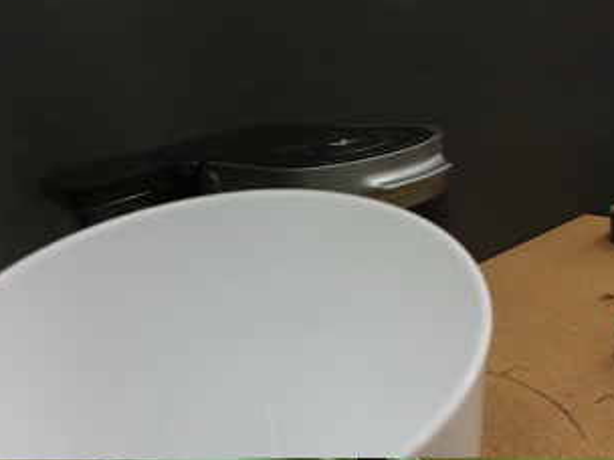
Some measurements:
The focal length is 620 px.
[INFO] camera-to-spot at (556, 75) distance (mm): 929
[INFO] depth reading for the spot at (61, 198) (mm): 437
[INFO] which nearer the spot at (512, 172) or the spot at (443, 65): spot at (443, 65)
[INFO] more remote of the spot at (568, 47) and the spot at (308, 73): spot at (568, 47)
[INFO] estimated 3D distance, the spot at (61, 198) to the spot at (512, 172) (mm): 698
